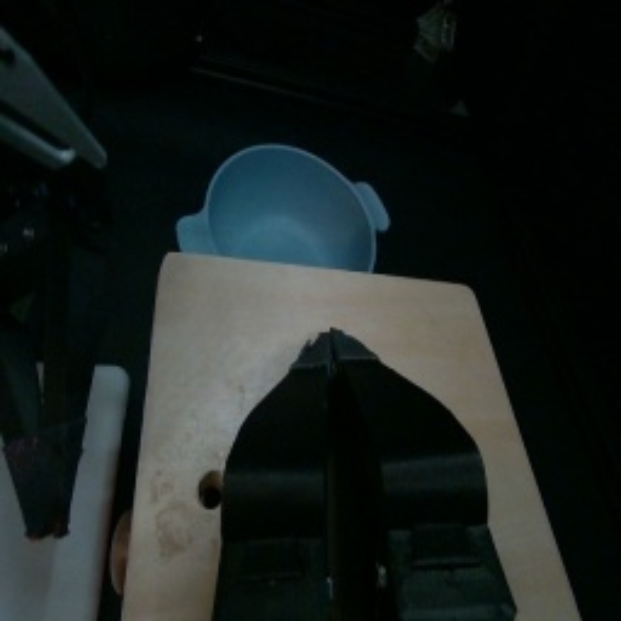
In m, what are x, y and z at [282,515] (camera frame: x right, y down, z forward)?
(-0.005, 0.029, 0.071)

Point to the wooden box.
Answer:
[243, 413]

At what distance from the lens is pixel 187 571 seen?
116 mm

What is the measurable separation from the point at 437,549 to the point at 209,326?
111 millimetres

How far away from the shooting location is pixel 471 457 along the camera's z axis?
73mm

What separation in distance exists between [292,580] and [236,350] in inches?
3.68

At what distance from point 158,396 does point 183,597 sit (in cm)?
5.1

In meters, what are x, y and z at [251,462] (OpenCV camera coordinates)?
(-0.012, 0.022, 0.075)

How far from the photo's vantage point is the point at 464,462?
0.239 ft

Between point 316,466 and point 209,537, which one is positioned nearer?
point 316,466

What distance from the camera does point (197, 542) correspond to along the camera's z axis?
12.0 cm

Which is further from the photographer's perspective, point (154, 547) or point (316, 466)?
point (154, 547)

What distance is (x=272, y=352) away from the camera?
0.515ft

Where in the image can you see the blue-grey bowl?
(282, 214)

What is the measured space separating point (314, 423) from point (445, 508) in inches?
1.17

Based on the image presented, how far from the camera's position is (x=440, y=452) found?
0.244ft

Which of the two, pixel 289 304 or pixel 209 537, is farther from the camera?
pixel 289 304

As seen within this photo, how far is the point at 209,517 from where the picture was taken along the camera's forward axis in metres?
0.124

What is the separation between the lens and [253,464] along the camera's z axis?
7.4 cm
